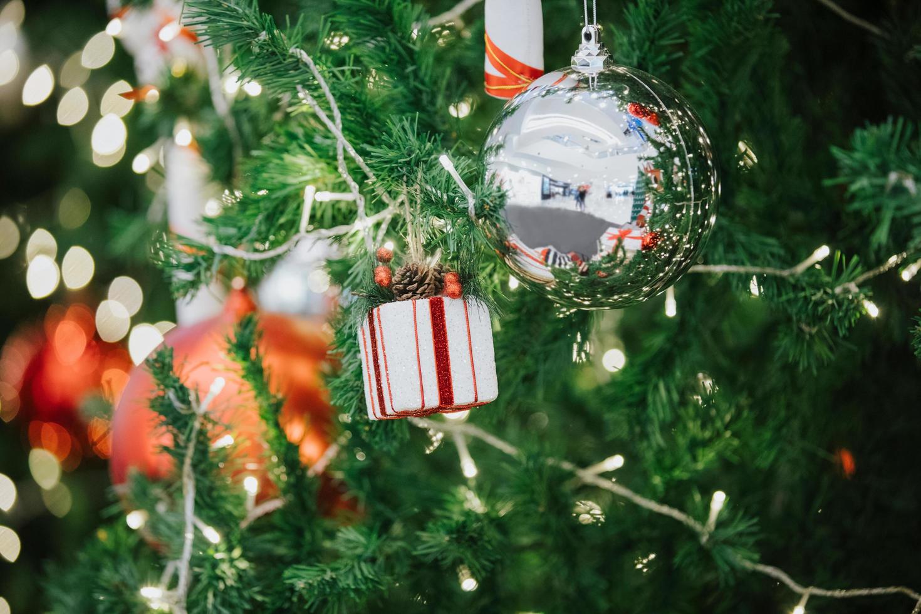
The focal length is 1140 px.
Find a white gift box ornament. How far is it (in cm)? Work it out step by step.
Location: (426, 357)
Edge pixels: (362, 370), (491, 344)
Span in the image = sqrt((491 - 362)^2 + (370 - 344)^2) = 132 px
True span: about 4.5 cm
Distance = focal length * true span / span in the image = 1140 * 4.5 / 132 = 38.9 cm
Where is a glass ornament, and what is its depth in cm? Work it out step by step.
Location: (601, 183)
Edge pixels: (585, 29), (615, 305)
Span in the image = sqrt((615 - 585)^2 + (305 - 29)^2) = 278 px
True span: about 9.1 cm
Distance = focal length * true span / span in the image = 1140 * 9.1 / 278 = 37.3 cm
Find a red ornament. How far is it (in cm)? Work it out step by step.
Location: (235, 398)
Edge pixels: (113, 437), (325, 360)
Span in the image = sqrt((325 - 113)^2 + (437 - 360)^2) = 226 px
True span: about 10.1 cm
Distance = focal length * true span / span in the image = 1140 * 10.1 / 226 = 50.9 cm
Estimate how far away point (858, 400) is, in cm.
54.2
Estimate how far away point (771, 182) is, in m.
0.505
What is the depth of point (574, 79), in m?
0.384
